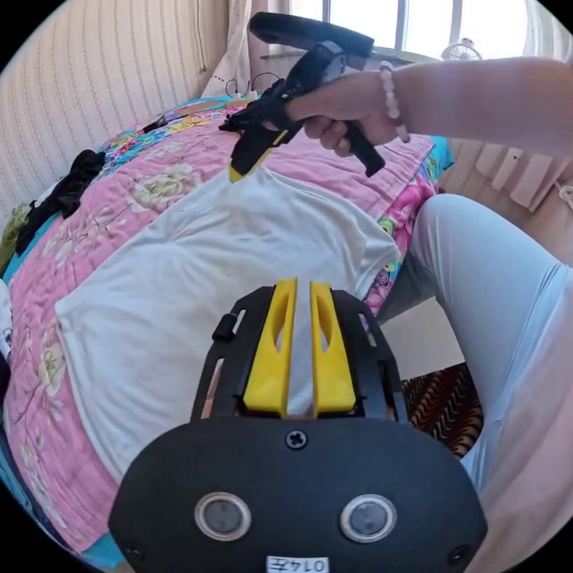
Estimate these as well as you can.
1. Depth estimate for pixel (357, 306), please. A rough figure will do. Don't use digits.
Ten centimetres.
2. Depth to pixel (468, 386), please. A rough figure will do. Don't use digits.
Twenty-four centimetres.
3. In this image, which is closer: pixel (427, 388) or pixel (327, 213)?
Pixel (327, 213).
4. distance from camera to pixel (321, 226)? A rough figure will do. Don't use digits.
Twenty-nine centimetres.
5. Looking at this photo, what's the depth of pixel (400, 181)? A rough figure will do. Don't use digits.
Thirty-seven centimetres.
